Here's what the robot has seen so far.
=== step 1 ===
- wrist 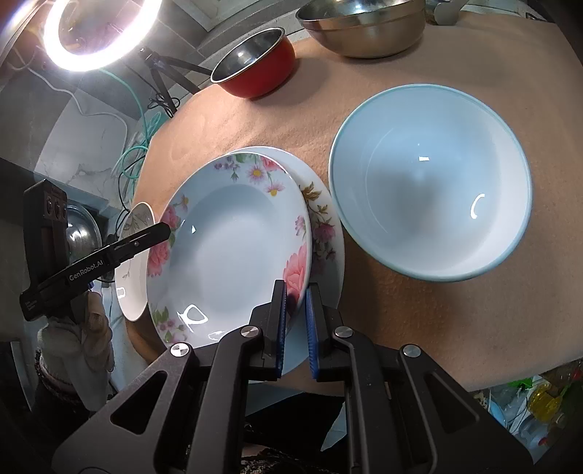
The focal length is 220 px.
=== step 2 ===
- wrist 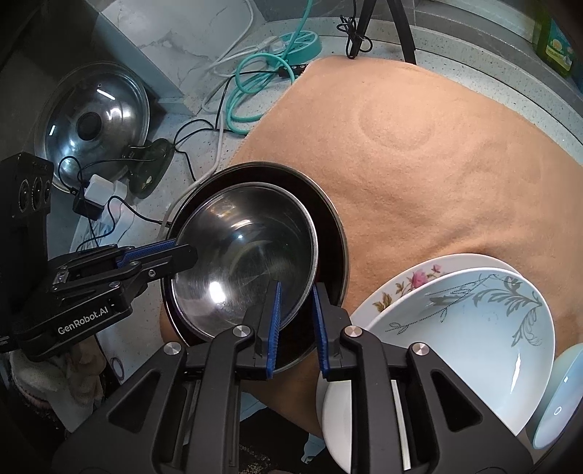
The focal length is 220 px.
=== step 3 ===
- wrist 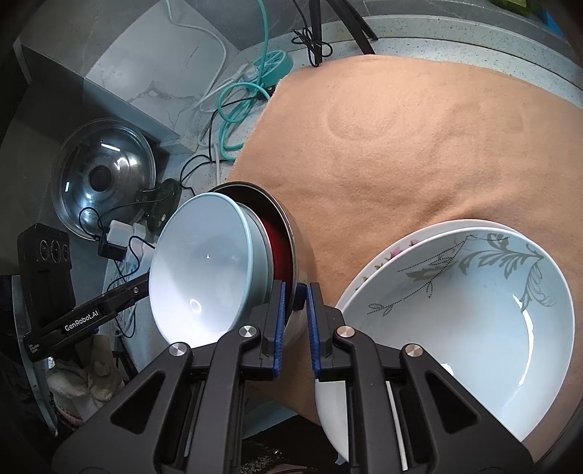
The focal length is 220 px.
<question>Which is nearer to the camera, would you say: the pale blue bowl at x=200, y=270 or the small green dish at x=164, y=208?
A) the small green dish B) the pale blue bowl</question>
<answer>B)</answer>
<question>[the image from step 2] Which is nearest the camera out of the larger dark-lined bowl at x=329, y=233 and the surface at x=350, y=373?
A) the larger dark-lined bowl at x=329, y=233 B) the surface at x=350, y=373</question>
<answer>B)</answer>
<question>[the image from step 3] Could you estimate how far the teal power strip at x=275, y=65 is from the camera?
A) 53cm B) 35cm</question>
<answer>B)</answer>
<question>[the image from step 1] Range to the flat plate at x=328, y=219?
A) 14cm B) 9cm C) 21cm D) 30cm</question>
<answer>A)</answer>
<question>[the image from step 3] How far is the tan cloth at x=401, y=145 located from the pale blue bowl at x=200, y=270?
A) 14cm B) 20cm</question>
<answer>B)</answer>
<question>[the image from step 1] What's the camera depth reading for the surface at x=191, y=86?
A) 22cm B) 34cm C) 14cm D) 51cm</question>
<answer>B)</answer>
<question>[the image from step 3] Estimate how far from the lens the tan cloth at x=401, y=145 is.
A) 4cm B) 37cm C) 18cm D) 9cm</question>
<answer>C)</answer>
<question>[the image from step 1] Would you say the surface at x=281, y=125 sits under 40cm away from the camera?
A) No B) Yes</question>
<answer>B)</answer>
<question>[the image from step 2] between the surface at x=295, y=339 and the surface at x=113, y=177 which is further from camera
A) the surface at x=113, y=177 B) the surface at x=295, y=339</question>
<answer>A)</answer>
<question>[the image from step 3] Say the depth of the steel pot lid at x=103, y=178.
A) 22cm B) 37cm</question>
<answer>B)</answer>
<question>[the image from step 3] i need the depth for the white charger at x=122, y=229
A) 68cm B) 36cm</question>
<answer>B)</answer>
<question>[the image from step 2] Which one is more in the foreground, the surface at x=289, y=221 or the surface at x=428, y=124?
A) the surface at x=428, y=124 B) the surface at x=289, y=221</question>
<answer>B)</answer>
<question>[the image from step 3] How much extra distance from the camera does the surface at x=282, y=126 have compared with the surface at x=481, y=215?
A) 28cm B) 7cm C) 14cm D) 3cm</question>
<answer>C)</answer>
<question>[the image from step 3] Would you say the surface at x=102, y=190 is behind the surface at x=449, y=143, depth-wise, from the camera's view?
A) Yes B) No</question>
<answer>A)</answer>
